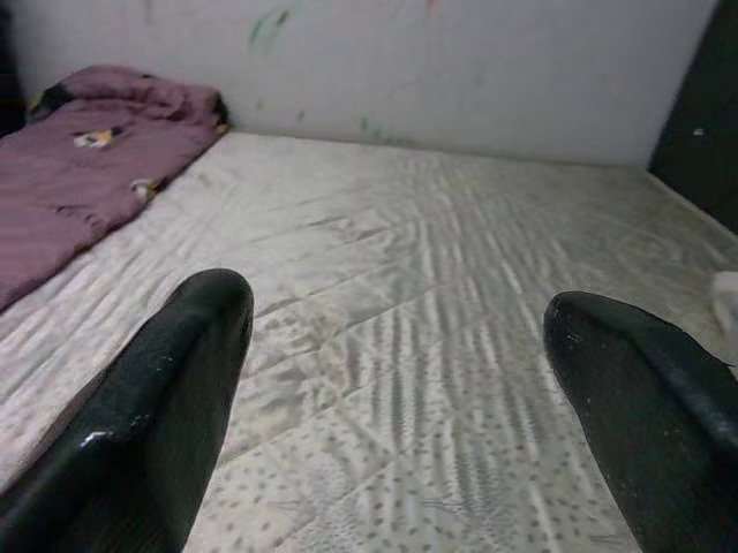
the spot at x=715, y=214 rearward offset from the spot at x=210, y=505	682 mm
farthest of the spot at x=392, y=297 and the spot at x=674, y=286	The spot at x=674, y=286
nearest pick (the spot at x=356, y=176, the spot at x=5, y=235)	The spot at x=5, y=235
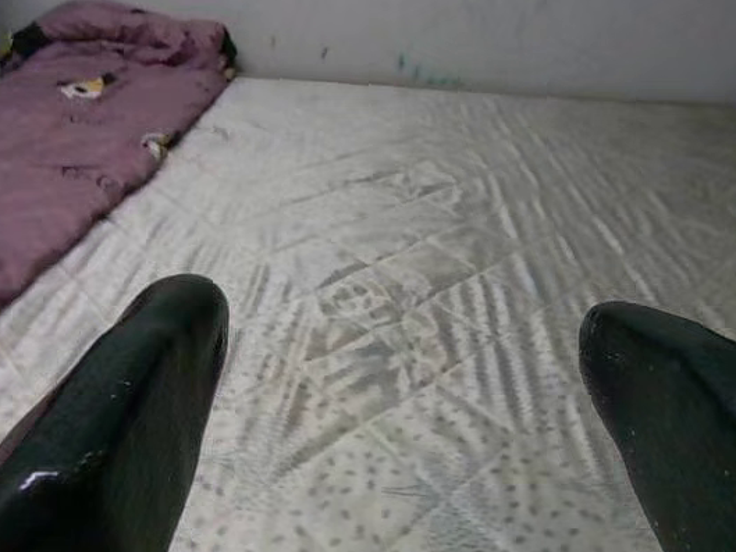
the spot at x=212, y=138 rearward offset from the spot at x=238, y=421	539 mm
farthest of the spot at x=679, y=150 and the spot at x=729, y=309	The spot at x=679, y=150
nearest pick (the spot at x=54, y=39, the spot at x=672, y=484)	The spot at x=672, y=484
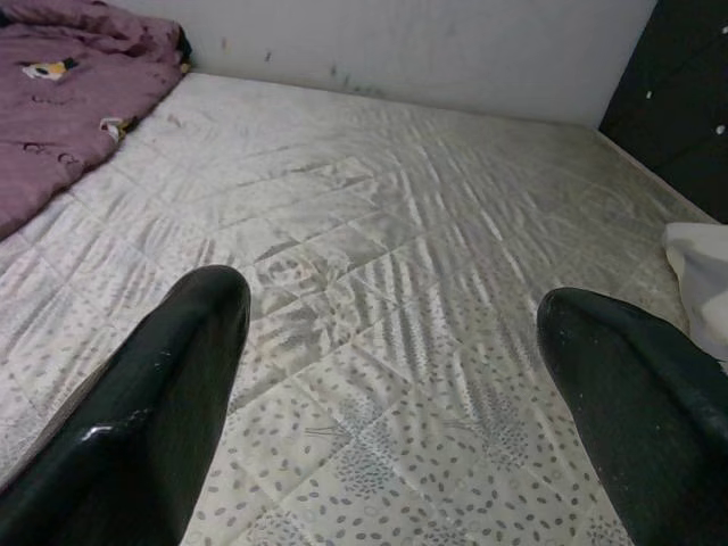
the spot at x=249, y=112 rearward offset from the spot at x=484, y=305	439 mm
farthest of the spot at x=77, y=398 and the spot at x=586, y=341	The spot at x=586, y=341
nearest pick (the spot at x=221, y=116, the spot at x=272, y=389)	The spot at x=272, y=389
